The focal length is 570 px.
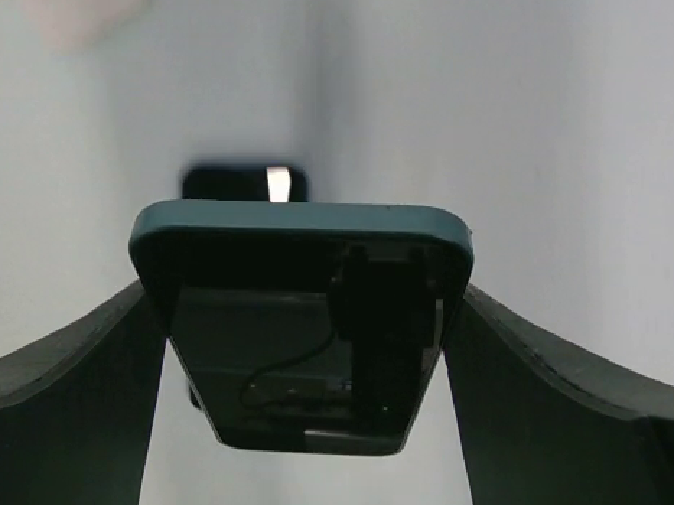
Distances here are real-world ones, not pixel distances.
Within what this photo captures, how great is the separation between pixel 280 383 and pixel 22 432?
3.34 inches

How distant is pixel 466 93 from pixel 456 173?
4.3 centimetres

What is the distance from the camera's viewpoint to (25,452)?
7.2 cm

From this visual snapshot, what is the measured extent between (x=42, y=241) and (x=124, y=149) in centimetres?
7.5

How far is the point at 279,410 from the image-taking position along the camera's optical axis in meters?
0.165

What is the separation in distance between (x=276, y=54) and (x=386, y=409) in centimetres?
20.4

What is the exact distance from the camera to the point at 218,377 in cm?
15.0

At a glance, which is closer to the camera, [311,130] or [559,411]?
[559,411]

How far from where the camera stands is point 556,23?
0.286 meters

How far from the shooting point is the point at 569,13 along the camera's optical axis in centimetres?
28.5

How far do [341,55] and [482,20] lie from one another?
0.074m

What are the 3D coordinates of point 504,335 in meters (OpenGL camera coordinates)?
(0.030, -0.015, -0.103)

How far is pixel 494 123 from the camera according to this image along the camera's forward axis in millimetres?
298

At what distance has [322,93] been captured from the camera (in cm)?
29.7

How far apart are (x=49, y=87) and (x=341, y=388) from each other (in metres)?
0.252

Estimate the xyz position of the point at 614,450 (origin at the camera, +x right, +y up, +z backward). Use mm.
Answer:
(31, -23, -67)

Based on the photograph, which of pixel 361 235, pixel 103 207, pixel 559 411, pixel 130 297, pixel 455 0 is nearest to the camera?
pixel 559 411

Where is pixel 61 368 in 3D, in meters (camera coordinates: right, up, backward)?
(-0.042, -0.018, -0.084)

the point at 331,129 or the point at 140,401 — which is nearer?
the point at 140,401

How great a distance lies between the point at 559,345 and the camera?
98 millimetres

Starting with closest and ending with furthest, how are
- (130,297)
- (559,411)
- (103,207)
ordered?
(559,411), (130,297), (103,207)

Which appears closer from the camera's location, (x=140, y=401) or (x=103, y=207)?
(x=140, y=401)

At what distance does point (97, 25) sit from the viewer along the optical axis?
11.43 inches
